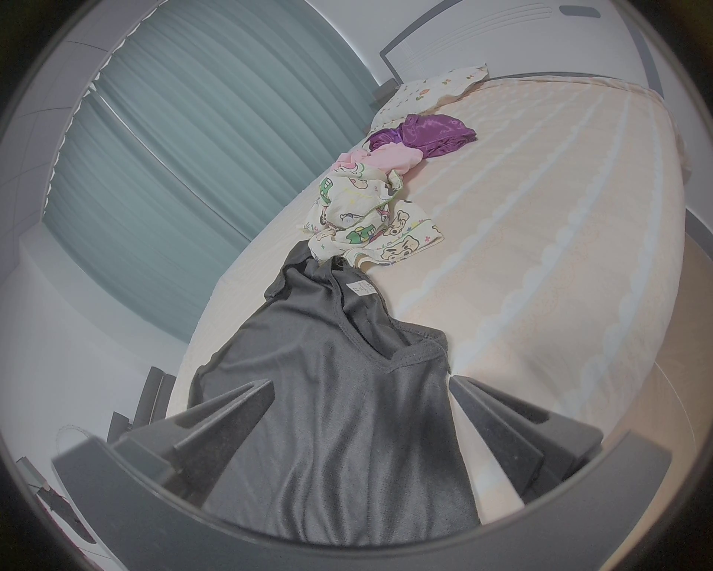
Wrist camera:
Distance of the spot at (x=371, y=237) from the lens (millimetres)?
approx. 284 millimeters
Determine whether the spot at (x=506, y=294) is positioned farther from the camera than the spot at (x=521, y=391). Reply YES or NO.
YES
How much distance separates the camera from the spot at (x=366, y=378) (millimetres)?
approx. 160 millimeters
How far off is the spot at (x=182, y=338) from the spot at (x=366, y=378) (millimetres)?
approx. 2805 millimeters
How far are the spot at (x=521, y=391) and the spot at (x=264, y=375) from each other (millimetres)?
approx. 296 millimeters
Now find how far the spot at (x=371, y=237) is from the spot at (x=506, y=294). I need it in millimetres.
approx. 199 millimeters
